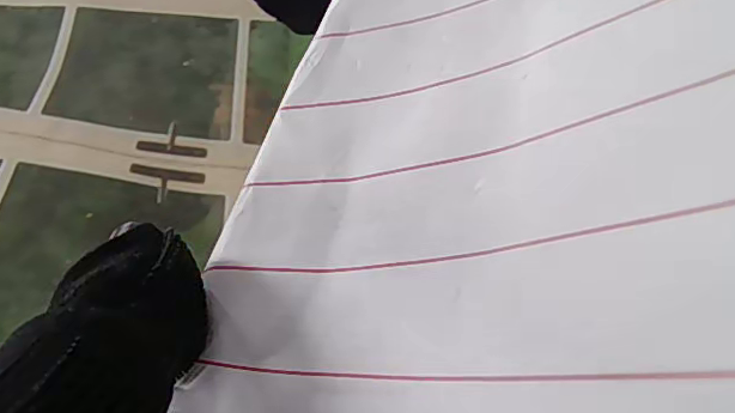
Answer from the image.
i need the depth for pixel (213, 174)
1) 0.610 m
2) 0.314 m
1)
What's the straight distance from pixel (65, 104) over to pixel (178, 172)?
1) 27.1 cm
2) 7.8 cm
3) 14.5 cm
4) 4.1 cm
3)
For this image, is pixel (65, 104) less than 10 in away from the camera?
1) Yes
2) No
2)
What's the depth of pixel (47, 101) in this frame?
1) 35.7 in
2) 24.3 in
2)
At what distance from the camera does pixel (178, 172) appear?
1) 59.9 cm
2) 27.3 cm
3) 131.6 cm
1)
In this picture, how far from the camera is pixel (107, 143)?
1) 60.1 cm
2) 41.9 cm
1)
